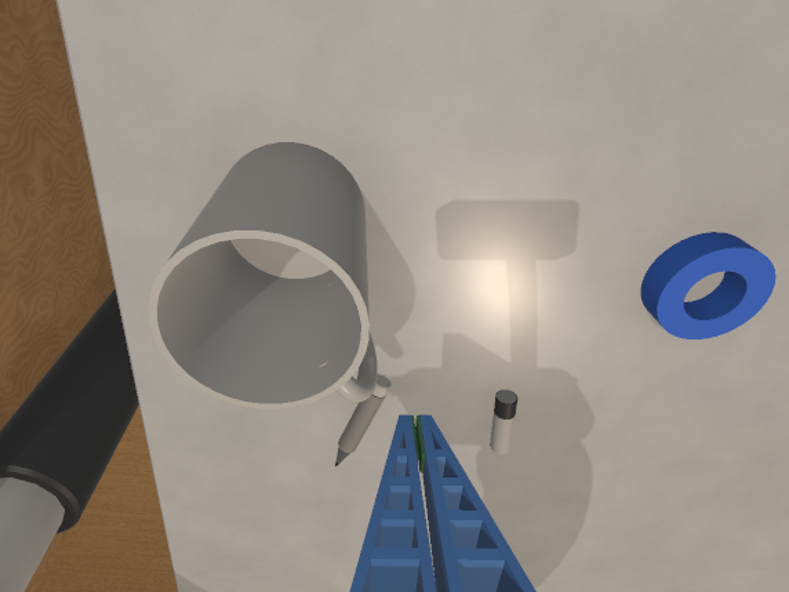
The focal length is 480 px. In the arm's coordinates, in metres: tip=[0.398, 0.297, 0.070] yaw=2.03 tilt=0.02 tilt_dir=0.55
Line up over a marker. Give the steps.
Marker: at (362, 420)
Where the gripper would land: (390, 239)
Error right in the picture ~ -0.016 m
Error up in the picture ~ -0.128 m
Picture right, in the arm's axes = (cos(yaw), sin(yaw)) = (cos(2.03), sin(2.03)) = (-0.443, 0.896)
Picture up, in the arm's axes = (-sin(yaw), cos(yaw)) = (-0.896, -0.443)
Move = error right * picture right + error up * picture up = -0.016 * (-0.443, 0.896) + (-0.128) * (-0.896, -0.443) = (0.122, 0.042) m
New position = tip + move = (0.398, 0.297) + (0.122, 0.042) = (0.520, 0.339) m
Distance to move = sqrt(0.122**2 + 0.042**2) = 0.129 m
Lined up before moving (within 0.02 m)? 0.129 >= 0.02, so no
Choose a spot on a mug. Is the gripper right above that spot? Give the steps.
Mug: at (272, 293)
Where the gripper would land: (390, 239)
Error right in the picture ~ -0.065 m
Error up in the picture ~ -0.020 m
Picture right, in the arm's axes = (cos(yaw), sin(yaw)) = (cos(2.03), sin(2.03)) = (-0.443, 0.896)
Picture up, in the arm's axes = (-sin(yaw), cos(yaw)) = (-0.896, -0.443)
Move = error right * picture right + error up * picture up = -0.065 * (-0.443, 0.896) + (-0.020) * (-0.896, -0.443) = (0.047, -0.049) m
New position = tip + move = (0.398, 0.297) + (0.047, -0.049) = (0.445, 0.248) m
Distance to move = sqrt(0.047**2 + (-0.049)**2) = 0.068 m
Lined up (within 0.02 m)? 0.068 >= 0.02, so no
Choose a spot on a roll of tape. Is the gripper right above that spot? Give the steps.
Roll of tape: at (717, 304)
Where the gripper would land: (390, 239)
Error right in the picture ~ 0.189 m
Error up in the picture ~ -0.037 m
Picture right, in the arm's axes = (cos(yaw), sin(yaw)) = (cos(2.03), sin(2.03)) = (-0.443, 0.896)
Picture up, in the arm's axes = (-sin(yaw), cos(yaw)) = (-0.896, -0.443)
Move = error right * picture right + error up * picture up = 0.189 * (-0.443, 0.896) + (-0.037) * (-0.896, -0.443) = (-0.051, 0.186) m
New position = tip + move = (0.398, 0.297) + (-0.051, 0.186) = (0.347, 0.483) m
Distance to move = sqrt((-0.051)**2 + 0.186**2) = 0.193 m
Lined up (within 0.02 m)? 0.193 >= 0.02, so no
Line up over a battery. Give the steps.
Battery: at (504, 421)
Where the gripper would land: (390, 239)
Error right in the picture ~ 0.081 m
Error up in the picture ~ -0.129 m
Picture right, in the arm's axes = (cos(yaw), sin(yaw)) = (cos(2.03), sin(2.03)) = (-0.443, 0.896)
Picture up, in the arm's axes = (-sin(yaw), cos(yaw)) = (-0.896, -0.443)
Move = error right * picture right + error up * picture up = 0.081 * (-0.443, 0.896) + (-0.129) * (-0.896, -0.443) = (0.080, 0.130) m
New position = tip + move = (0.398, 0.297) + (0.080, 0.130) = (0.478, 0.427) m
Distance to move = sqrt(0.080**2 + 0.130**2) = 0.153 m
Lined up before moving (within 0.02 m)? 0.153 >= 0.02, so no
